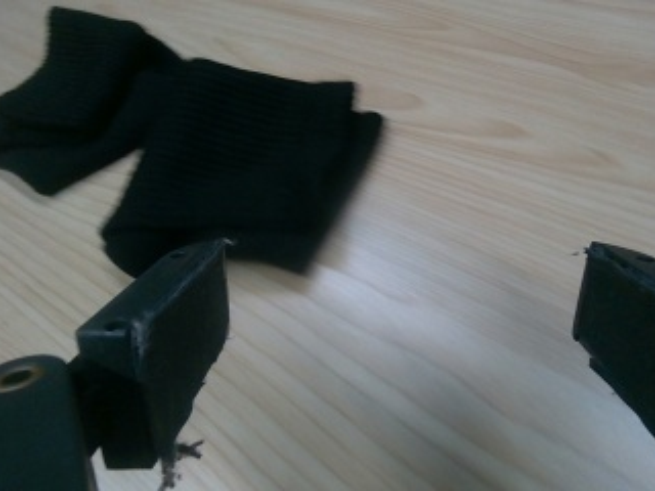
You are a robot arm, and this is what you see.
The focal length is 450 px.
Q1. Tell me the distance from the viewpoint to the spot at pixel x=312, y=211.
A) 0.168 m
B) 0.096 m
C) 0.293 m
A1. A

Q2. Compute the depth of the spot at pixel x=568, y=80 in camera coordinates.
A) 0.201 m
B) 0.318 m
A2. A

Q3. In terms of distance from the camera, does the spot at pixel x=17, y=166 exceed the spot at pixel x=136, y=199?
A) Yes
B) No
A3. A

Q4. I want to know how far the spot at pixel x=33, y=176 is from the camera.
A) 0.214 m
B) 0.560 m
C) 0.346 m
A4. A

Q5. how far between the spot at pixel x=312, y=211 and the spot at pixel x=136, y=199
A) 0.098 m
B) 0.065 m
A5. B

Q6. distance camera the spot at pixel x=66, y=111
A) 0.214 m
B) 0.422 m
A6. A

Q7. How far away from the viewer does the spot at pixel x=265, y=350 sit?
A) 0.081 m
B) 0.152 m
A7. B

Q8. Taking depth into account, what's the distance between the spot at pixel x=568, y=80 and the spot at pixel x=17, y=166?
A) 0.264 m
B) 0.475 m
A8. A

